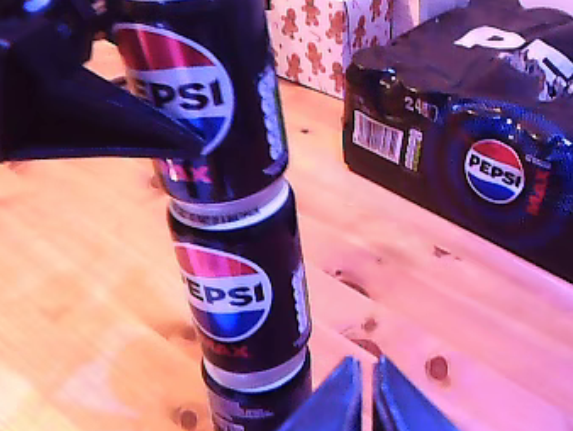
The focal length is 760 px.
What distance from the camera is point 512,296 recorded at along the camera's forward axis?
62.6cm

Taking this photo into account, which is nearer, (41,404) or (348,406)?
(348,406)

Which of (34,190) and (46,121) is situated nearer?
(46,121)

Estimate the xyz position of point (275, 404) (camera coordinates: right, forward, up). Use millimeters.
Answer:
(-6, 433, -106)

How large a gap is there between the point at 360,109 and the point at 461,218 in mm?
144

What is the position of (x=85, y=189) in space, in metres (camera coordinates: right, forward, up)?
(-0.199, 0.788, 0.026)

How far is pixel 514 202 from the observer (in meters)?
0.64

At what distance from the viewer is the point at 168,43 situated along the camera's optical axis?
308 mm

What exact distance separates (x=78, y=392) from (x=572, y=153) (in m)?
0.42

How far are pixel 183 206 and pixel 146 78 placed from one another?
2.59 inches

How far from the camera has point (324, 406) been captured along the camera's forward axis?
109 millimetres

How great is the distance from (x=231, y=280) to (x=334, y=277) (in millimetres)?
291

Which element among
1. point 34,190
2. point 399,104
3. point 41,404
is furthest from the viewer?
point 34,190

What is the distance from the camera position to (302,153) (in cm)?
81.9

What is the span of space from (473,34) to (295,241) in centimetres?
45.2

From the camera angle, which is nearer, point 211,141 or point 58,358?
point 211,141

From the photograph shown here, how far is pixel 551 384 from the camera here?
21.63 inches

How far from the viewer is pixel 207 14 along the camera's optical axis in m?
0.30

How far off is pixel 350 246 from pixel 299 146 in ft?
0.59

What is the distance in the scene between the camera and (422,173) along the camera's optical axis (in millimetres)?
709

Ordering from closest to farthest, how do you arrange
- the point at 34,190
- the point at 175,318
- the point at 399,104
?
the point at 175,318 → the point at 399,104 → the point at 34,190

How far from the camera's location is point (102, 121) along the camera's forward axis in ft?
1.08

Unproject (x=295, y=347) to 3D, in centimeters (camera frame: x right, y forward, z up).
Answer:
(0.5, 42.1, -7.2)
